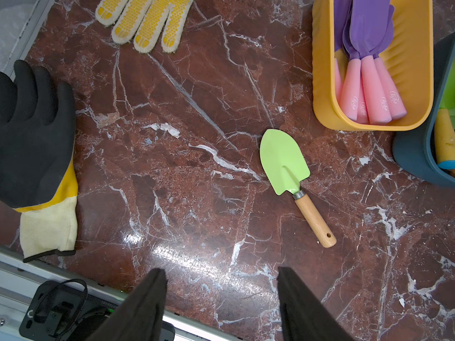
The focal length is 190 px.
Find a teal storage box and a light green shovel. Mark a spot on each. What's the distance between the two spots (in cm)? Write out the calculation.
Teal storage box: at (414, 152), depth ~ 30.0 cm
Light green shovel: at (281, 157), depth ~ 31.4 cm
Difference across the image ~ 20.4 cm
Depth difference = 31.4 - 30.0 = 1.4 cm
Straight-line distance = sqrt(difference across the image**2 + depth difference**2) = sqrt(20.4**2 + 1.4**2) = 20.4 cm
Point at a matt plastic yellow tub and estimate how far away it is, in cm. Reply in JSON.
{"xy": [406, 57], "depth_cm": 31.1}
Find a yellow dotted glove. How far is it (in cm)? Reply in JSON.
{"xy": [154, 11], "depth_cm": 28.9}
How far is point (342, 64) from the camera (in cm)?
32.9
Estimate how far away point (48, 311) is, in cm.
25.2
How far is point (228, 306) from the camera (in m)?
0.302
